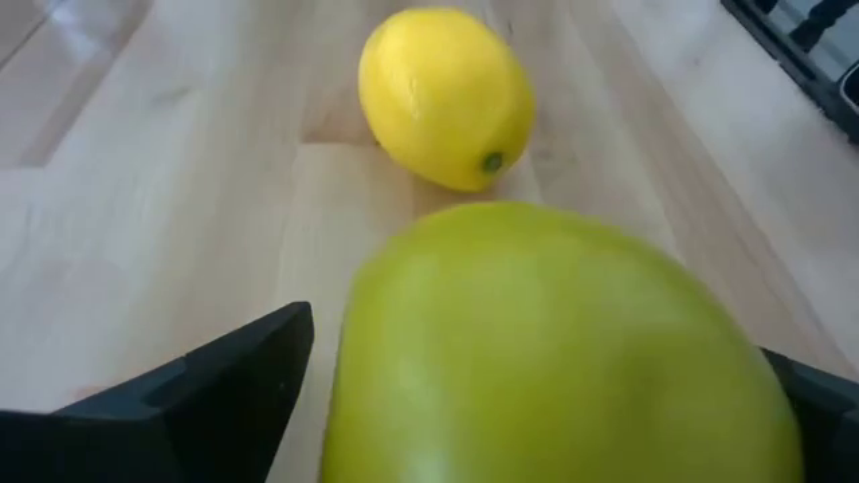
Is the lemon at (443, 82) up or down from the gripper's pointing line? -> up
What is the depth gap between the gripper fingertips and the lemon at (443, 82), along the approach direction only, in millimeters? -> 40 mm
